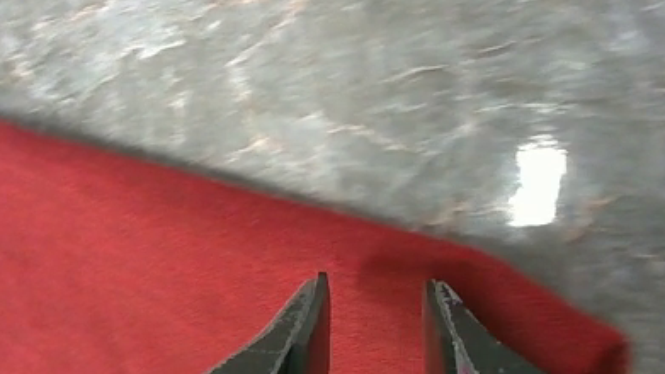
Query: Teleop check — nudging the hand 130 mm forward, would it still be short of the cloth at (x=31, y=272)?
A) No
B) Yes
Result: A
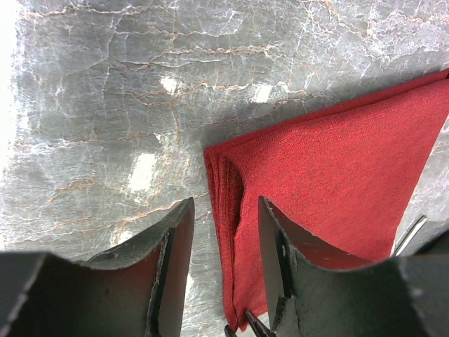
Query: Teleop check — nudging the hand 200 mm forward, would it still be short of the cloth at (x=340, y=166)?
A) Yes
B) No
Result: B
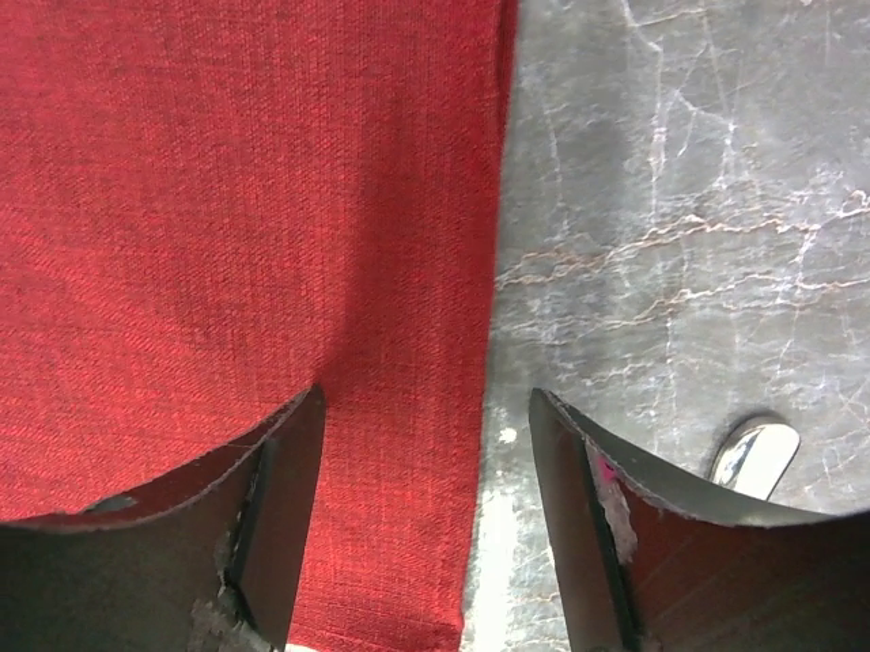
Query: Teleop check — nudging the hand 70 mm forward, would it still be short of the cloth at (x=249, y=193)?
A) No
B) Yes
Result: A
